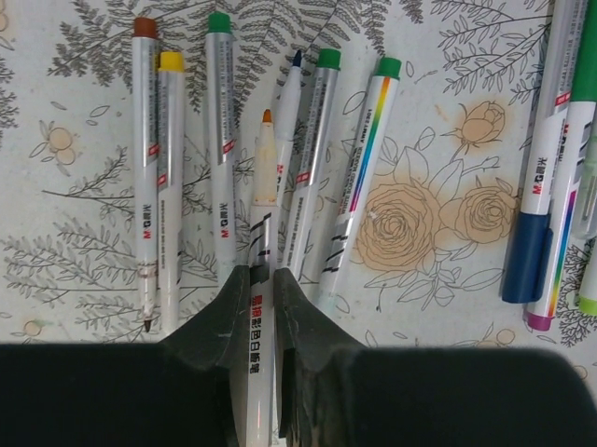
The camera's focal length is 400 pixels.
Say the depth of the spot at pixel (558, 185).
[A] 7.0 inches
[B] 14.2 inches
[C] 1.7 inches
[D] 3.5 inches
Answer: A
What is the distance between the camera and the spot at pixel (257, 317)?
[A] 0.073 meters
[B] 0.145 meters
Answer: B
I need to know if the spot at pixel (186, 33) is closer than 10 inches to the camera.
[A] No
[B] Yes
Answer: B
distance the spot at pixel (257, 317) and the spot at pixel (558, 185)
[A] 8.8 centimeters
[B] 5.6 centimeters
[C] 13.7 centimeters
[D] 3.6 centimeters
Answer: C
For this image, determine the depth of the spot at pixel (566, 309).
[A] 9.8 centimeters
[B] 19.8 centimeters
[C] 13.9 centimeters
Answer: B
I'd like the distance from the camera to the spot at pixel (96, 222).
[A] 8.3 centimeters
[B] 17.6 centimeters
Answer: B
